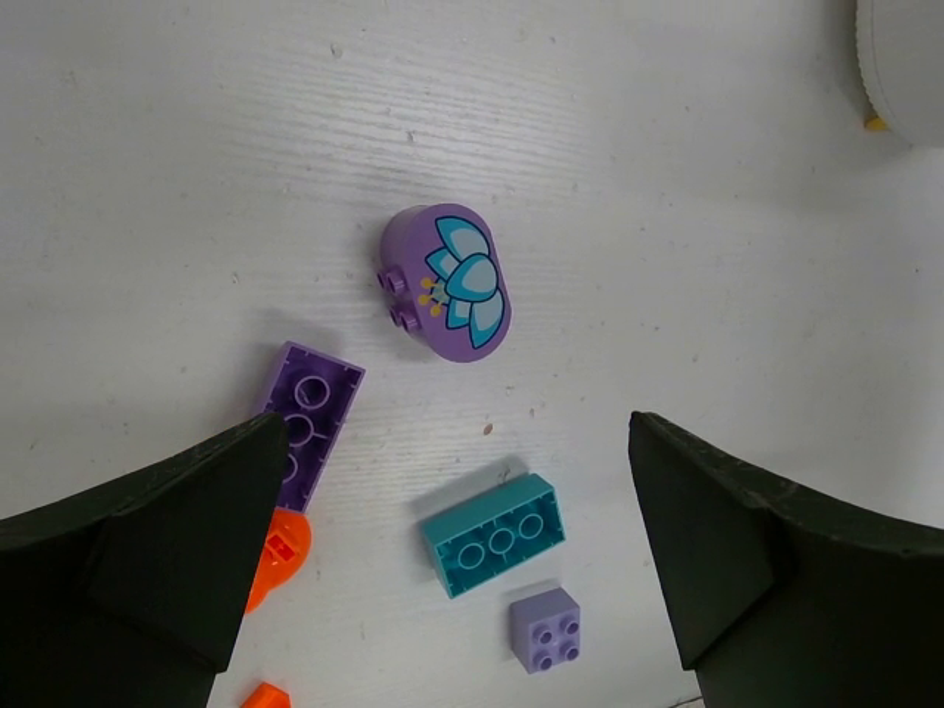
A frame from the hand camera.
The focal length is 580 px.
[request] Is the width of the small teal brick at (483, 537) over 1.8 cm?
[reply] Yes
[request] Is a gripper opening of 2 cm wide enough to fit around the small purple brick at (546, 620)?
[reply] No
